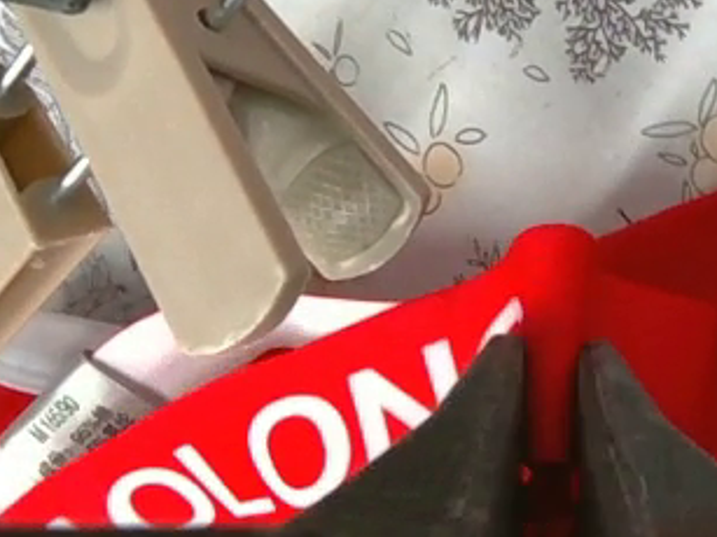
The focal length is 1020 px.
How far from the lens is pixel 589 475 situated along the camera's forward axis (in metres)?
0.11

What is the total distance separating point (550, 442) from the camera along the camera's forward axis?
0.407 ft

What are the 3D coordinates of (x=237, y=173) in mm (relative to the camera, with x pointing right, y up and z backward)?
(-12, 10, -108)

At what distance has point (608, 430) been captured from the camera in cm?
10.2

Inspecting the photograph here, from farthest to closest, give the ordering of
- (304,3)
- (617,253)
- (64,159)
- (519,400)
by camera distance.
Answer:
(304,3), (617,253), (64,159), (519,400)

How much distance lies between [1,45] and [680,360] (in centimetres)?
21.1

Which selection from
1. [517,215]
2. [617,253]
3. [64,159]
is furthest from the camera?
[517,215]

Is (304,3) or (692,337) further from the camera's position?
(304,3)

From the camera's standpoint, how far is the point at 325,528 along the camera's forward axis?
0.08 metres

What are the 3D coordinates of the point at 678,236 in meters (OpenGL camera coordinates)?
(0.054, 0.005, -0.166)

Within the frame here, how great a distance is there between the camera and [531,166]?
20.0cm

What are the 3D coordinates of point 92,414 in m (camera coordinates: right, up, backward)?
(-0.048, -0.027, -0.201)

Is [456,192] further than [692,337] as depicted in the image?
Yes

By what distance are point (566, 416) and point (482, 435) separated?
2.8 centimetres

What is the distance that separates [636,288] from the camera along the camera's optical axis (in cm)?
14.6

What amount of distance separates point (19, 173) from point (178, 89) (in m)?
0.04

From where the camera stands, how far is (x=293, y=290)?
107 mm

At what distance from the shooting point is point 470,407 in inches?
4.35

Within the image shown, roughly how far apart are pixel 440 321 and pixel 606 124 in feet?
0.22

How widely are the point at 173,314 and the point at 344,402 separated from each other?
0.151 feet

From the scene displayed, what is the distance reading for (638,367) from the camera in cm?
14.4

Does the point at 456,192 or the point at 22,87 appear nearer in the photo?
the point at 22,87

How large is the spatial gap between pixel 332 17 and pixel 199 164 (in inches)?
4.83
